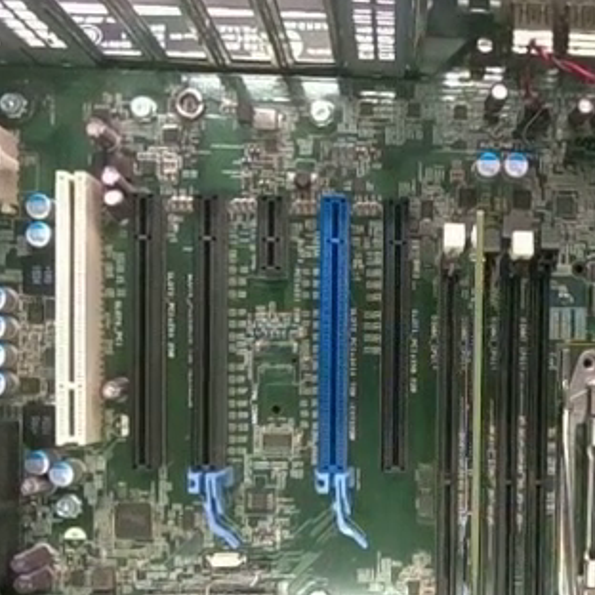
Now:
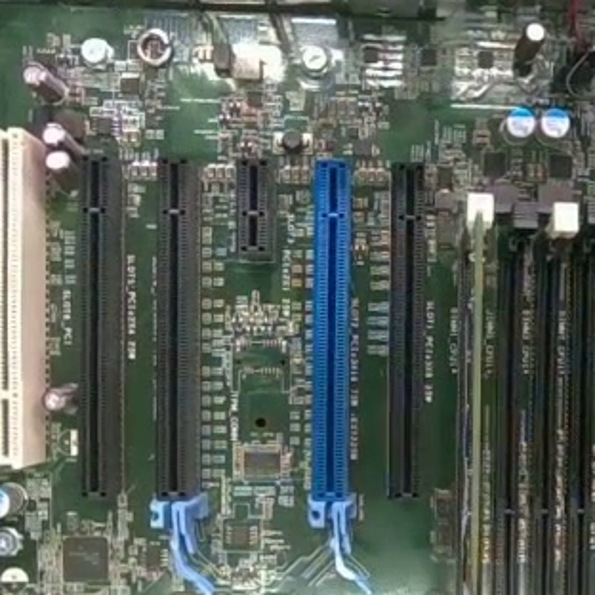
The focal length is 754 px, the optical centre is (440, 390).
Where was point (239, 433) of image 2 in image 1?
[258, 418]
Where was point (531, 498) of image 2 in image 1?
[497, 472]
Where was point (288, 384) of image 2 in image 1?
[298, 378]
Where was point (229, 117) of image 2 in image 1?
[250, 160]
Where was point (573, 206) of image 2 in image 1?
[528, 234]
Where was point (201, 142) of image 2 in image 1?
[227, 180]
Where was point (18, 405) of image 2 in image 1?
[82, 394]
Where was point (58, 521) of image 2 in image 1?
[110, 489]
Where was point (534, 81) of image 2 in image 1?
[500, 129]
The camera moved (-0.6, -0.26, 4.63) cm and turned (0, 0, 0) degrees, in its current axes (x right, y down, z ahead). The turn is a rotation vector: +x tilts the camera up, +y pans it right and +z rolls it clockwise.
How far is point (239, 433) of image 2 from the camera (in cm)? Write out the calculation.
In image 1: (258, 418)
Lens distortion: small
Without the rotation = (258, 418) rotated by (0, 0, 0) degrees = (258, 418)
Disparity in x = 258 - 239 = 19 px
Pixels from centre = 258 - 440 = -182 px
Depth = (focal length * move right - pixels from centre * move ahead) / disparity = (754 * (-0.6) - (-182) * 4.63) / 19 = (-452.4 - (-842.66)) / 19 = 390.26 / 19 = 20.5 cm
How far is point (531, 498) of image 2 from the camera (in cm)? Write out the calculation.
In image 1: (497, 472)
Lens distortion: small
Without the rotation = (497, 472) rotated by (0, 0, 0) degrees = (497, 472)
Disparity in x = 497 - 531 = -34 px
Pixels from centre = 497 - 440 = 57 px
Depth = (focal length * move right - pixels from centre * move ahead) / disparity = (754 * (-0.6) - 57 * 4.63) / (-34) = (-452.4 - 263.91) / (-34) = -716.31 / (-34) = 21.1 cm
